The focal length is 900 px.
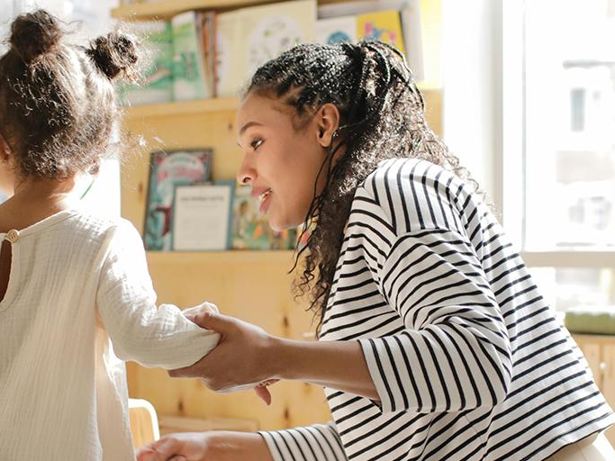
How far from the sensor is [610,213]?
2622mm

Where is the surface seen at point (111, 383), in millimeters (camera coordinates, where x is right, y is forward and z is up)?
(-247, 1129, -192)

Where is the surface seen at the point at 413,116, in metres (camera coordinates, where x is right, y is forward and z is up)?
(0.15, 1.32, 0.17)

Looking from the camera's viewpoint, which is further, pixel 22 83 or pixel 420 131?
pixel 420 131

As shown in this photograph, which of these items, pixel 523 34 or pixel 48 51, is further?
pixel 523 34

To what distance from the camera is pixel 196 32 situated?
103 inches

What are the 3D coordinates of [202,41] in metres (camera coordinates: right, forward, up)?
(-0.31, 2.61, 0.55)

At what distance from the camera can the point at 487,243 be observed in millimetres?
1102

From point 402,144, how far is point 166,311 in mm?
439

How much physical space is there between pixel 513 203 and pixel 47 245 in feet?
6.08

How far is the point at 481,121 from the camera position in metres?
2.61

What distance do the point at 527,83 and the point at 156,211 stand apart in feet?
3.86

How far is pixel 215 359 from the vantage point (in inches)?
38.9

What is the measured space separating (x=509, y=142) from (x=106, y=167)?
1.19 metres

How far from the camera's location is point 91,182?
136 centimetres

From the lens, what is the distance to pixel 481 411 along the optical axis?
111 cm

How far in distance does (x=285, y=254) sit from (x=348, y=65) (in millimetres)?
1208

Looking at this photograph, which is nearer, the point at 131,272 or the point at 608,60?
the point at 131,272

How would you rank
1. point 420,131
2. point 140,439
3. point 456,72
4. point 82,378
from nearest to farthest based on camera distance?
1. point 82,378
2. point 420,131
3. point 140,439
4. point 456,72

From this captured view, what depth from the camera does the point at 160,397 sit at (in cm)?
280

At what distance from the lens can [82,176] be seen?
1.18m

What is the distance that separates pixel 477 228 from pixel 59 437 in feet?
1.80

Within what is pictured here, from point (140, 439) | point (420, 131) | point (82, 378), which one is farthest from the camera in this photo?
point (140, 439)
